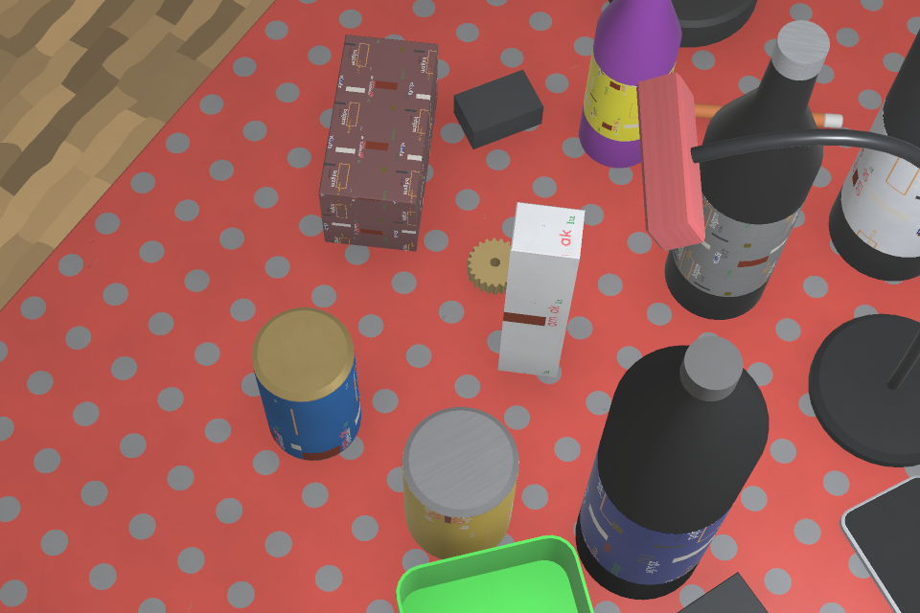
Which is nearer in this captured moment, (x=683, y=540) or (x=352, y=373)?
(x=683, y=540)

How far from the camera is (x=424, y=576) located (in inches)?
40.13

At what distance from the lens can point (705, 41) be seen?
123.1 centimetres

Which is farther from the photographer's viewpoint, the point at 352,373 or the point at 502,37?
the point at 502,37

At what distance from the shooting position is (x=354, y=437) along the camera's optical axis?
1.086 meters

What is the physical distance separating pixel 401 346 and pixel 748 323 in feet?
0.843

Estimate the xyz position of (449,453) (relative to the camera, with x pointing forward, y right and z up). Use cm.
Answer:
(97.5, -0.6, -9.3)

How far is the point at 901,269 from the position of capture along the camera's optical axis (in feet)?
3.731

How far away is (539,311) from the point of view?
101.9 cm

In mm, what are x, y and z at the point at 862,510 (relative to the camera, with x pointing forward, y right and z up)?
(1070, 279, -142)

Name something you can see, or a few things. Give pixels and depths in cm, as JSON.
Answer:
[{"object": "bottle", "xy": [669, 466], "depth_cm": 83.1}]

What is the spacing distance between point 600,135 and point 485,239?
0.383 feet

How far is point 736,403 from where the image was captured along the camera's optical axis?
0.811 m

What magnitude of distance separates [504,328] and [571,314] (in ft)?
0.339

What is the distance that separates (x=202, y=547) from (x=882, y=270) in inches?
20.95

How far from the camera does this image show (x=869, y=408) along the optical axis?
109.2 cm

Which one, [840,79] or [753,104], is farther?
[840,79]

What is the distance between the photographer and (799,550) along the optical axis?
1066 millimetres
